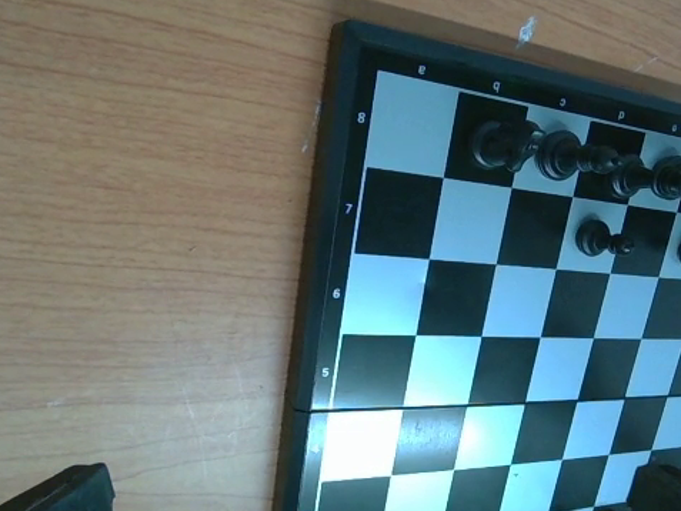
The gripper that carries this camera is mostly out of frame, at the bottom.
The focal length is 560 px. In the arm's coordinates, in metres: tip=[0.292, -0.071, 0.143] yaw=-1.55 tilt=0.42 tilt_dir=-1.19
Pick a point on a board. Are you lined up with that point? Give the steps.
Board: at (491, 374)
Where the gripper would land: (238, 297)
Gap right in the picture: about 0.105 m
Gap up in the picture: about -0.043 m
Picture right, in the arm's axes = (cos(yaw), sin(yaw)) = (cos(-1.55), sin(-1.55)) = (0.021, -1.000)
Picture up, in the arm's axes = (-sin(yaw), cos(yaw)) = (1.000, 0.021)
Move = gap right * picture right + gap up * picture up = 0.105 * (0.021, -1.000) + (-0.043) * (1.000, 0.021) = (-0.041, -0.106) m
New position = tip + move = (0.292, -0.071) + (-0.041, -0.106) = (0.251, -0.177) m
Distance to move = sqrt((-0.041)^2 + (-0.106)^2) = 0.114 m
Lined up (within 0.02 m)? 0.114 >= 0.02, so no
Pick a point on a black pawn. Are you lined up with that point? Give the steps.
Black pawn: at (596, 239)
Where the gripper would land: (238, 297)
Gap right in the picture: about 0.146 m
Gap up in the picture: about 0.017 m
Picture right, in the arm's axes = (cos(yaw), sin(yaw)) = (cos(-1.55), sin(-1.55)) = (0.021, -1.000)
Picture up, in the arm's axes = (-sin(yaw), cos(yaw)) = (1.000, 0.021)
Move = gap right * picture right + gap up * picture up = 0.146 * (0.021, -1.000) + 0.017 * (1.000, 0.021) = (0.020, -0.146) m
New position = tip + move = (0.292, -0.071) + (0.020, -0.146) = (0.312, -0.217) m
Distance to move = sqrt(0.020^2 + (-0.146)^2) = 0.147 m
Lined up (within 0.02 m)? 0.147 >= 0.02, so no
